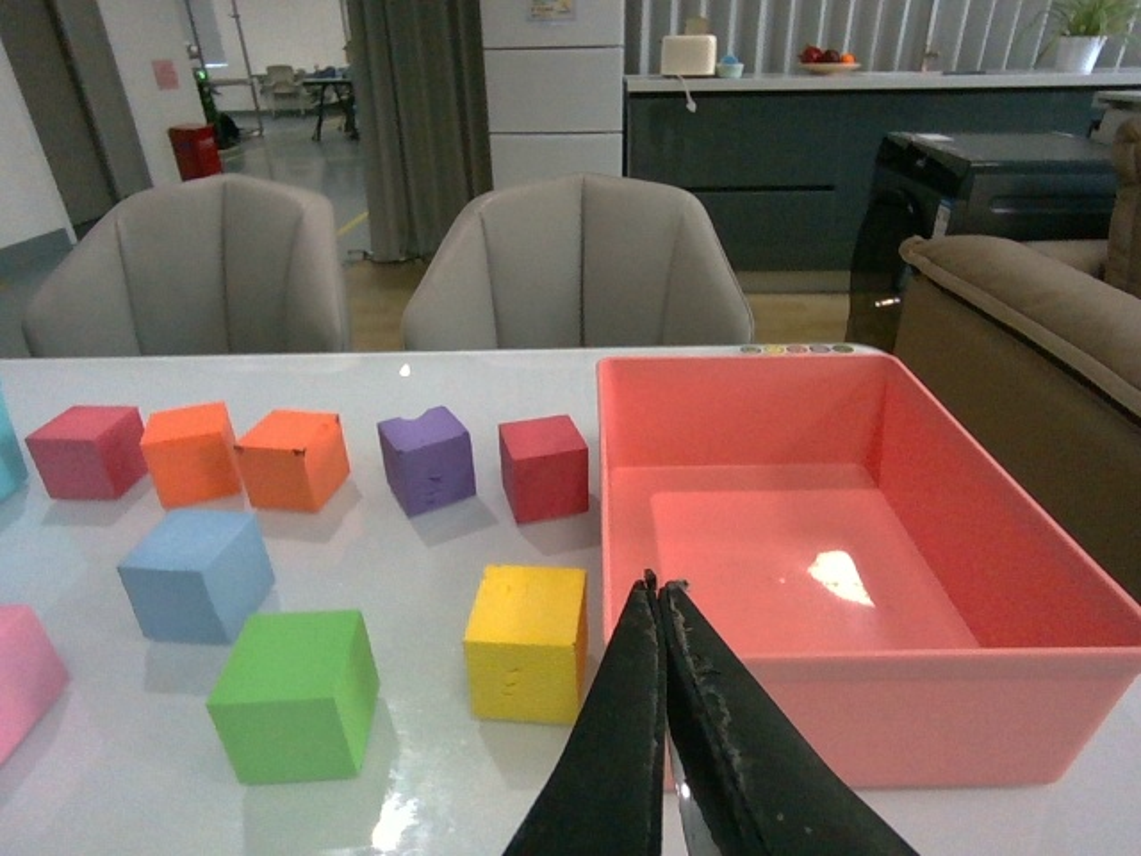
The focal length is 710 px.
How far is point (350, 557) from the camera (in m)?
0.531
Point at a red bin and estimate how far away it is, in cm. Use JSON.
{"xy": [999, 716], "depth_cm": 32.2}
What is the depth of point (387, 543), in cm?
54.5
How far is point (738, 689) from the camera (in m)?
0.075
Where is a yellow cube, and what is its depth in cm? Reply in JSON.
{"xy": [530, 644], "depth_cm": 36.4}
